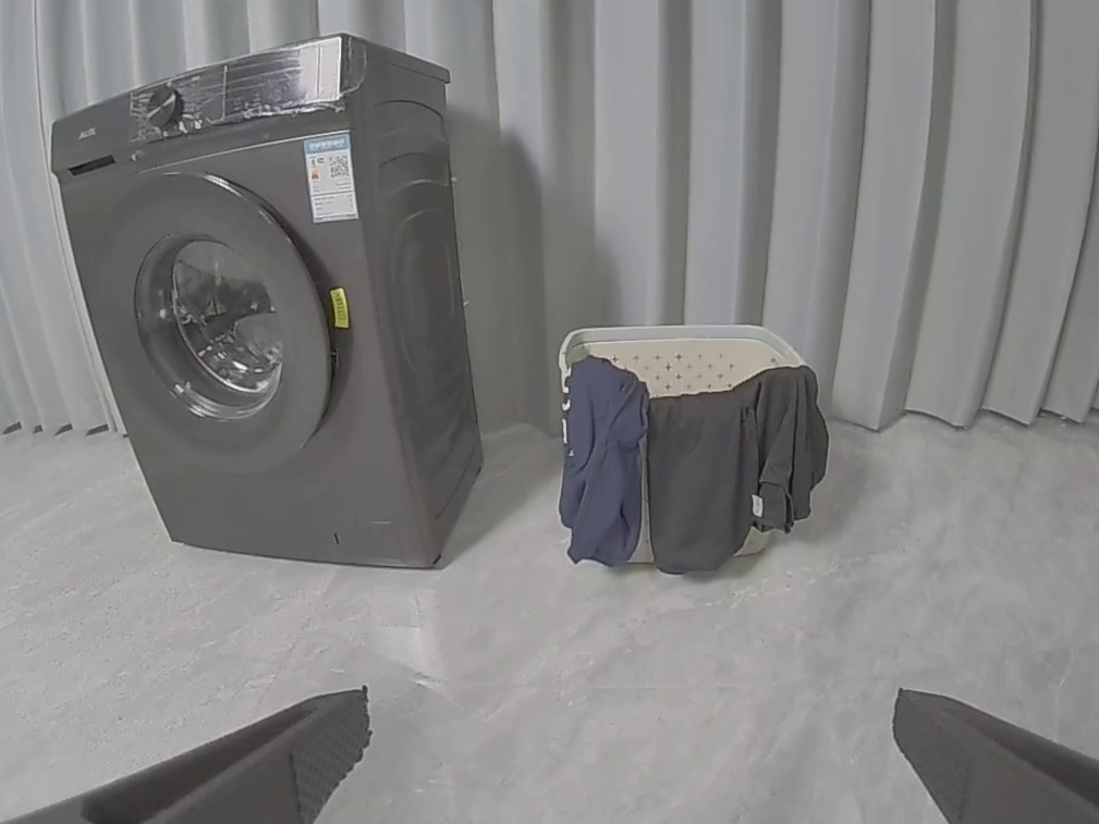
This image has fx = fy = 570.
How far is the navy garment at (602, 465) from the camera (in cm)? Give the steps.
True size ≈ 29.2 cm
Edge pixels: (598, 560), (608, 362)
Size in pixels = √((608 − 598)² + (560 − 362)²) = 198 px
Depth = focal length × true size / size in pixels = 570 × 29.2 / 198 = 84.1 cm
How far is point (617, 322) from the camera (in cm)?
133.3
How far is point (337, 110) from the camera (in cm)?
61.9
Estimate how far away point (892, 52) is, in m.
1.038
